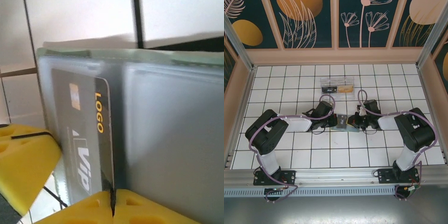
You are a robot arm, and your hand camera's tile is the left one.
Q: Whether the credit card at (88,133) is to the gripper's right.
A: no
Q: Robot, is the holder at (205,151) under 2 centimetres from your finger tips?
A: no
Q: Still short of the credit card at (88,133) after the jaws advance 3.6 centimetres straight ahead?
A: no
